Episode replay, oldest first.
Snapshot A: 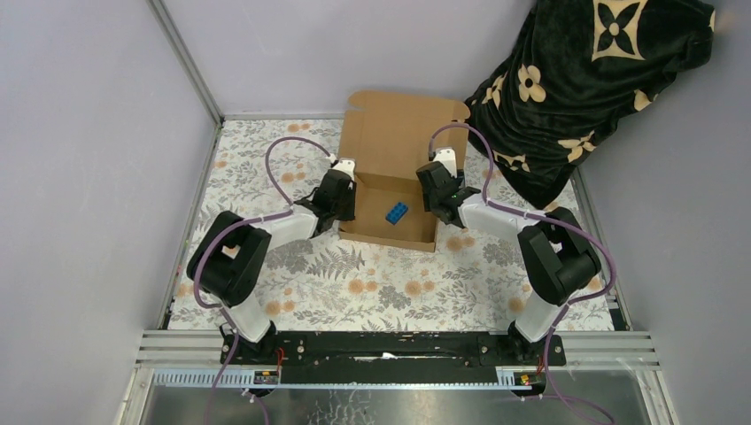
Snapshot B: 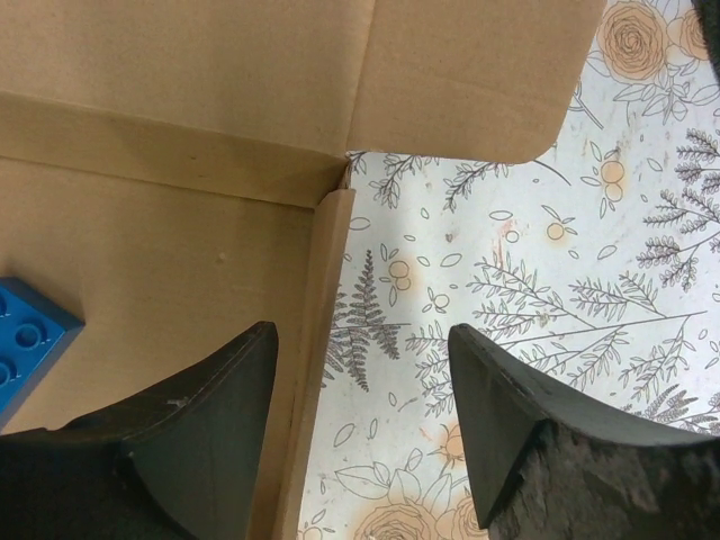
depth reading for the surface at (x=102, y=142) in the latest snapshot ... 16 centimetres
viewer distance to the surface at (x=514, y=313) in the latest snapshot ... 23 centimetres
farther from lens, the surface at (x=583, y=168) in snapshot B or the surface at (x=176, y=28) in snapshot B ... the surface at (x=583, y=168) in snapshot B
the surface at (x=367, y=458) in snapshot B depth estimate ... 21 centimetres
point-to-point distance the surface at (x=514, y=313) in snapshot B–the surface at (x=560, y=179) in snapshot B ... 7 centimetres
